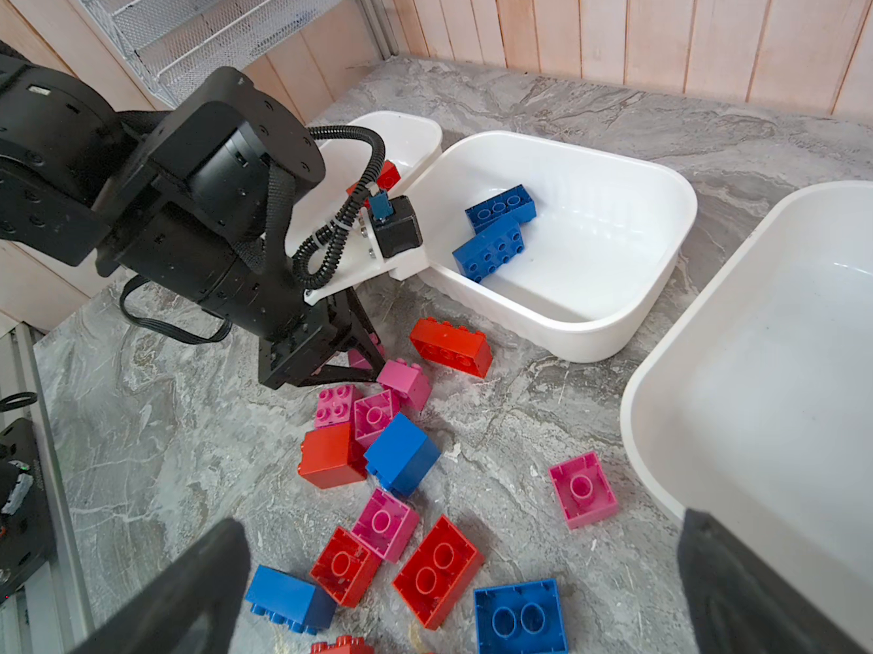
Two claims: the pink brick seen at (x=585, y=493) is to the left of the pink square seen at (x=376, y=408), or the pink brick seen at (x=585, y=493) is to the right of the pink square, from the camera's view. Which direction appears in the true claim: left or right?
right
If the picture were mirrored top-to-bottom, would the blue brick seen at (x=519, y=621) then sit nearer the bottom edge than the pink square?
no
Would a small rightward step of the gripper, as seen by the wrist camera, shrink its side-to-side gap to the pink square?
no
